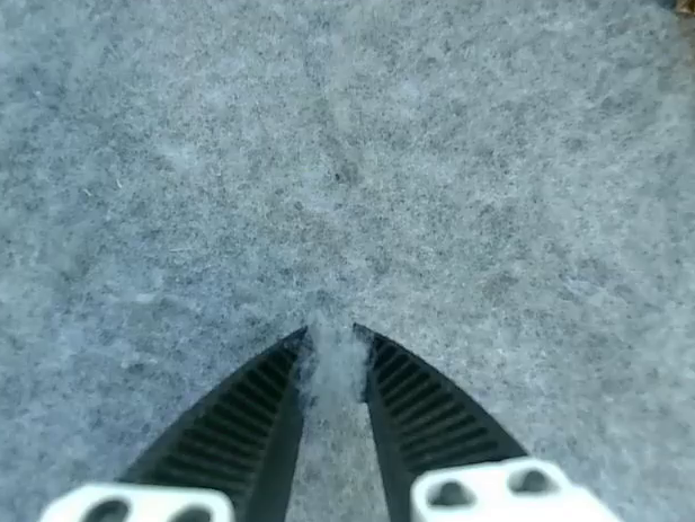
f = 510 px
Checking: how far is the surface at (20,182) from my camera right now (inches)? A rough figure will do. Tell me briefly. 6 in, roughly.
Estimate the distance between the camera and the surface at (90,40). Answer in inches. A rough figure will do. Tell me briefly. Somewhere near 6 in.
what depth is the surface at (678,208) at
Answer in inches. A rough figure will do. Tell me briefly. 5 in from the camera.
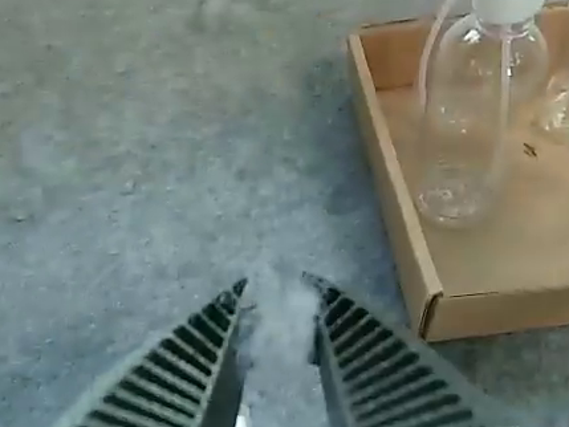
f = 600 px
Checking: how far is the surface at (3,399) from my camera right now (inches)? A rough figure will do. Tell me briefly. 9 in, roughly.
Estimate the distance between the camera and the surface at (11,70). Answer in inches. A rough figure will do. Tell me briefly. Somewhere near 14 in.
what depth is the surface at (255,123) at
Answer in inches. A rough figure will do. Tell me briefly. 13 in from the camera.
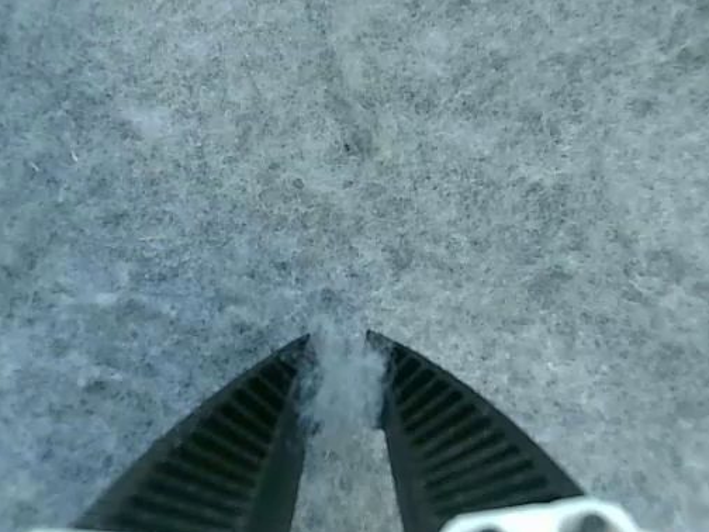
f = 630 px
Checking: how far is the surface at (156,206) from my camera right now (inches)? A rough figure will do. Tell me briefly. 6 in, roughly.
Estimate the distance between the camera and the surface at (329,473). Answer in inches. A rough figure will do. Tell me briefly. Somewhere near 5 in.
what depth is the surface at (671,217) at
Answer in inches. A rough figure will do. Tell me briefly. 5 in from the camera.
